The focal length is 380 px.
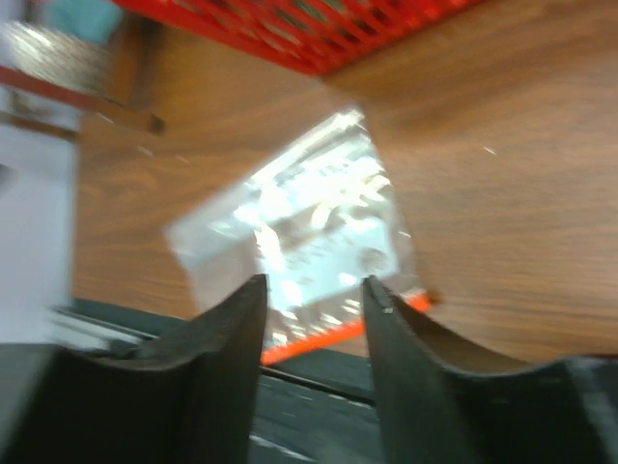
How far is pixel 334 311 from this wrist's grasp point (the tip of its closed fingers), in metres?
0.190

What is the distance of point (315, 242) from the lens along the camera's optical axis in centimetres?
34.7

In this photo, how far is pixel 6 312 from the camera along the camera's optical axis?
1.969ft

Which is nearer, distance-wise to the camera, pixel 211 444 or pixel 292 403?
pixel 211 444

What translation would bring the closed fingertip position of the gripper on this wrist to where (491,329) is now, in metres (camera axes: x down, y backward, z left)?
(0.045, -0.111, -0.122)

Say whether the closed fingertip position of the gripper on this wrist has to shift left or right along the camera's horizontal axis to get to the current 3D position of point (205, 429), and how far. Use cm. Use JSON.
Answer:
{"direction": "left", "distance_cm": 2.0}

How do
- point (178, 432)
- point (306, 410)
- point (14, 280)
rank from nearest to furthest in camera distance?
1. point (178, 432)
2. point (306, 410)
3. point (14, 280)

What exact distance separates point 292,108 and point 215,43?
0.154m

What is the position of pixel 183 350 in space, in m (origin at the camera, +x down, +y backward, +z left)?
(0.023, -0.076, 0.027)

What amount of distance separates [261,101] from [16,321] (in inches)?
21.97

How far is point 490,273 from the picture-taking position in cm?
26.2

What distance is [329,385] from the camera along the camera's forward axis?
33.3cm

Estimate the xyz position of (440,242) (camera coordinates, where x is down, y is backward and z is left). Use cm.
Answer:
(0.3, -28.3, -9.2)

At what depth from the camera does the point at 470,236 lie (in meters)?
0.271

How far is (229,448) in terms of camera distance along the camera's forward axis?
0.296 ft

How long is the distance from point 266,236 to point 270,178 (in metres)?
0.058

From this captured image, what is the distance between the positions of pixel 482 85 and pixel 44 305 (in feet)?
2.386

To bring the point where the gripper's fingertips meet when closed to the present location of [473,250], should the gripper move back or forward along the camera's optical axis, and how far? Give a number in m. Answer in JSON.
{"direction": "forward", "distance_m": 0.120}

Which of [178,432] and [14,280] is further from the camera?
[14,280]

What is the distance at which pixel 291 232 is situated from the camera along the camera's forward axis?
1.193 feet

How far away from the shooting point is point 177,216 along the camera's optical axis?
1.533 feet

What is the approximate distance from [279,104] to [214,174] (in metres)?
0.112

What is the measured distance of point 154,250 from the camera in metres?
0.492

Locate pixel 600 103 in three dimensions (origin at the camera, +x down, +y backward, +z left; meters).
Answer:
(-0.082, -0.230, -0.174)

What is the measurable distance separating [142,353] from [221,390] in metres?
0.020

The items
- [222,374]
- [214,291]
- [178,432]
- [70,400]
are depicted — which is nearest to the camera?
[70,400]

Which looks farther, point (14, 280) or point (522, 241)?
point (14, 280)
